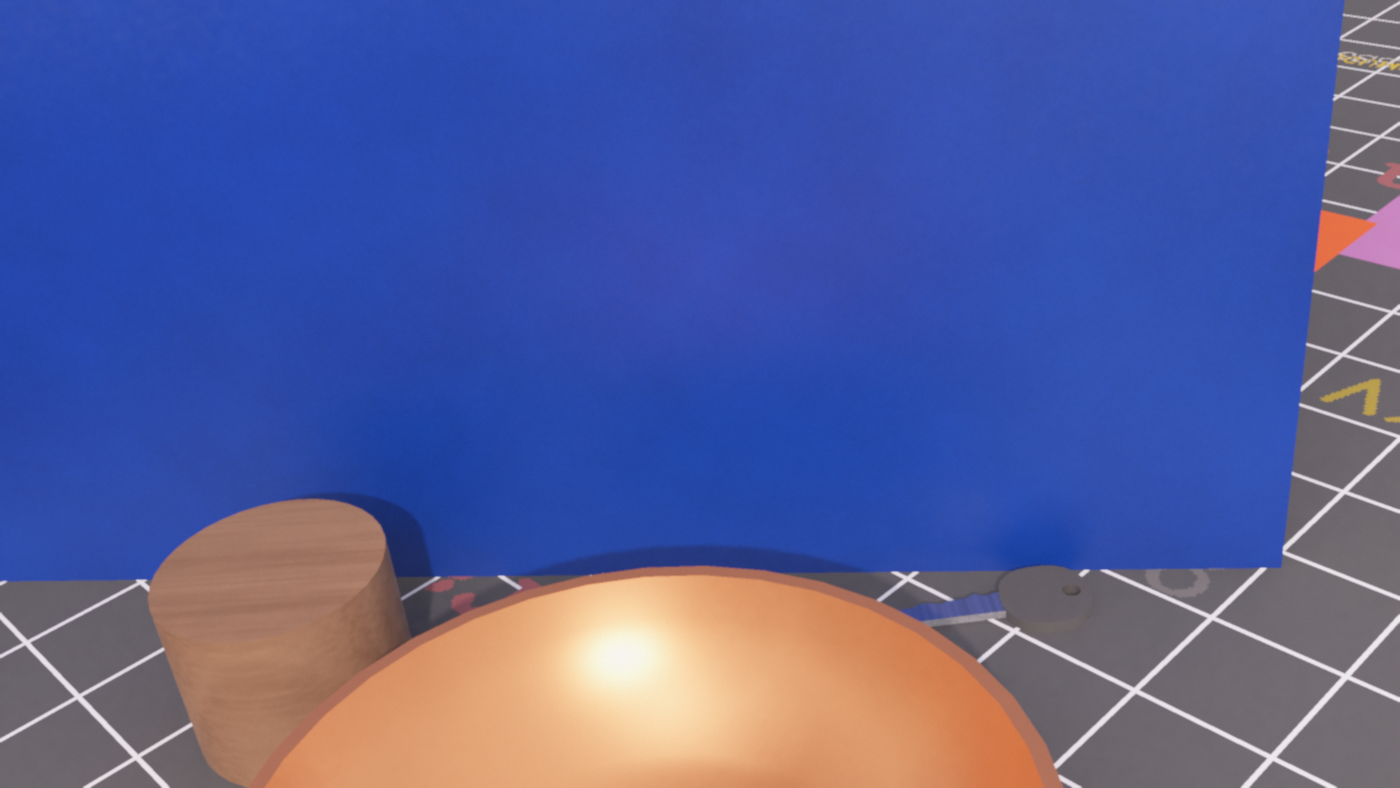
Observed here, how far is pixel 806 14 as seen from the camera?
0.284 m

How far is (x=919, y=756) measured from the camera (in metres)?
0.271

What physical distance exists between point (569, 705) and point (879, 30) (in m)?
0.143

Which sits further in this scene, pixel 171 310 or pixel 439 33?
pixel 171 310

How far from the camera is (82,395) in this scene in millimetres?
351

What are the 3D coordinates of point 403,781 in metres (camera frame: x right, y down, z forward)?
(-0.055, 0.072, 0.280)

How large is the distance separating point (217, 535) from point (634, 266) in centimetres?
10.6

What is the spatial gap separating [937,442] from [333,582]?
13.1 cm

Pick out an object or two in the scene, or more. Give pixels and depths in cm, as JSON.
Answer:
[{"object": "cylinder", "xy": [273, 621], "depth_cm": 29.4}]

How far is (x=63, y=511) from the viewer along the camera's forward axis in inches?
14.57

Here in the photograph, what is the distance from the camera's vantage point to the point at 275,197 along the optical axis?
1.044 feet

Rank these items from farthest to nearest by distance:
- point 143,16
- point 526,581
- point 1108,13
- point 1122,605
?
point 526,581 → point 1122,605 → point 143,16 → point 1108,13

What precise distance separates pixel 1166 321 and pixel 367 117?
0.168m

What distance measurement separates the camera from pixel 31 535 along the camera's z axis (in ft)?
1.232

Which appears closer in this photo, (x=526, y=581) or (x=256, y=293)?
(x=256, y=293)

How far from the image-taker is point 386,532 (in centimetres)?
36.1

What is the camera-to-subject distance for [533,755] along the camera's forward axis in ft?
0.957

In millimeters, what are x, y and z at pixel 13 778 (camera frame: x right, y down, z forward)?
(-146, 82, 321)
